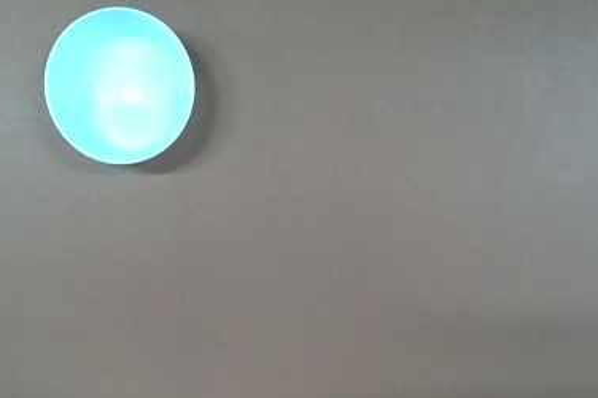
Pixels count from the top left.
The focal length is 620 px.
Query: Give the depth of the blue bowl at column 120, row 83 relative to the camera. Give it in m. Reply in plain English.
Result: The range from the camera to the blue bowl at column 120, row 83 is 0.521 m.
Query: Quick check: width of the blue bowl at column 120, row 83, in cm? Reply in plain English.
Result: Edge to edge, the blue bowl at column 120, row 83 spans 11.9 cm.
